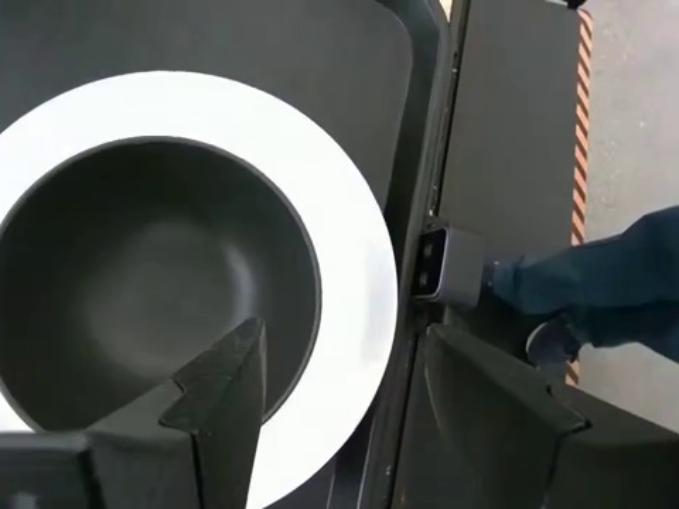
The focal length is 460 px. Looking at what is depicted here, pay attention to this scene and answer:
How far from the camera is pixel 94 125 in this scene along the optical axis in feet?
0.846

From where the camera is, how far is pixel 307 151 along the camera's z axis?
0.943 feet

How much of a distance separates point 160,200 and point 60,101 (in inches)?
3.29

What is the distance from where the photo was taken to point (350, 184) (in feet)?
0.950

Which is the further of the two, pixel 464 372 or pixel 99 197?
pixel 99 197

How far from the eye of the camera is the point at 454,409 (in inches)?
3.53

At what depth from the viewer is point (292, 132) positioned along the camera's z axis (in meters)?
0.287

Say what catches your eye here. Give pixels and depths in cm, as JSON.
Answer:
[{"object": "white plate", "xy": [360, 242], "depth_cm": 28.7}, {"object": "dark bowl", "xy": [144, 283], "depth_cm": 25.9}]

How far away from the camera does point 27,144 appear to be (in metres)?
0.245

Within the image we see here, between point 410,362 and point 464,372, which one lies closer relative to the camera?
point 464,372

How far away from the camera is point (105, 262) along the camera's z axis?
247 mm

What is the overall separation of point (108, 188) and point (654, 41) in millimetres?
2014

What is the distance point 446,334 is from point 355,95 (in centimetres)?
26.3

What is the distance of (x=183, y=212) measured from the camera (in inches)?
10.18

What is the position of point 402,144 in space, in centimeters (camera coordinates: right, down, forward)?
(4.3, -7.7, 32.7)

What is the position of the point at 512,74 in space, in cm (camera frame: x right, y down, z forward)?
(52.9, -55.5, 145.3)

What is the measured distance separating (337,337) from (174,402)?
21.4cm

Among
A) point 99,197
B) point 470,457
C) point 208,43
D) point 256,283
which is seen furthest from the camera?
point 208,43
